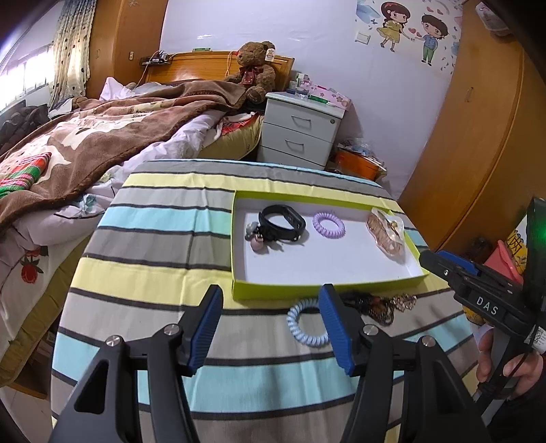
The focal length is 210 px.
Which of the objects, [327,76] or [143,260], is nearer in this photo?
[143,260]

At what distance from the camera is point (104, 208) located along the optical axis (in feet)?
1.25

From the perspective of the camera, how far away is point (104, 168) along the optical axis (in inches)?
15.77

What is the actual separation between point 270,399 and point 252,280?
12.7 centimetres

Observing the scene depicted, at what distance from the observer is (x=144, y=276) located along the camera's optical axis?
0.20m

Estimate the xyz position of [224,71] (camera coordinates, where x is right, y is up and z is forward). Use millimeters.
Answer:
(-347, 1250, 1222)

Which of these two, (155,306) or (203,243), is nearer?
(155,306)

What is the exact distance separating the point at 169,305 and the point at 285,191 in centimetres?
26.9

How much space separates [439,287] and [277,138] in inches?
39.93

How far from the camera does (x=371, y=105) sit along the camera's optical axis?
1098 mm

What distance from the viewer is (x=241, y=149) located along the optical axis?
98.1 cm

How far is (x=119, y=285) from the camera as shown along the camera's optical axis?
0.597ft

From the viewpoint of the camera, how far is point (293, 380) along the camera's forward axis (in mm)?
156

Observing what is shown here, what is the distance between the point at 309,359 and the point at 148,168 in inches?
16.24

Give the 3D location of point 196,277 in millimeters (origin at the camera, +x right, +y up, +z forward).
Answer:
(-80, -46, 213)

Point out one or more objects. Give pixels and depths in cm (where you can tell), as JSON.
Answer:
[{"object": "striped bench", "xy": [143, 266], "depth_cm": 20.7}, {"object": "pale blue coil tie", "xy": [307, 327]}, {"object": "purple coil tie", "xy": [328, 225]}, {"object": "green tray", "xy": [307, 264], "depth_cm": 25.6}, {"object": "black wristband", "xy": [282, 223]}, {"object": "bear charm", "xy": [255, 235], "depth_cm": 25.3}]

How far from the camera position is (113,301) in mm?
168
